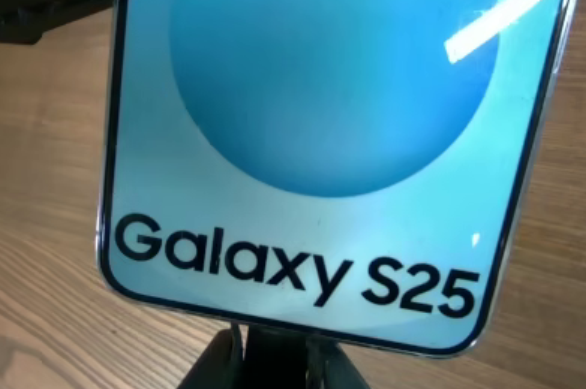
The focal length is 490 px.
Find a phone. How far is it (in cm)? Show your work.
Position in the image: (336, 60)
Edges: (112, 58), (536, 136)
Size in the image = √((536 − 112)² + (136 − 58)²) = 431 px
Actual size ≈ 7.1 cm
Depth = focal length × actual size ÷ size in the image = 490 × 7.1 ÷ 431 = 8.1 cm
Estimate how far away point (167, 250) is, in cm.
8.5
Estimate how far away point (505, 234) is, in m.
0.080
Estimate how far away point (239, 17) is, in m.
0.078
